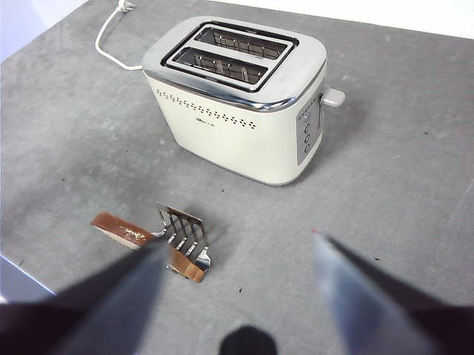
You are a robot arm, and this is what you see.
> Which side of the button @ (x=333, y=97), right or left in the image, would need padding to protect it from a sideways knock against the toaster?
Left.
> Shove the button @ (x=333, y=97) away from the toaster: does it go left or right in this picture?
Right.
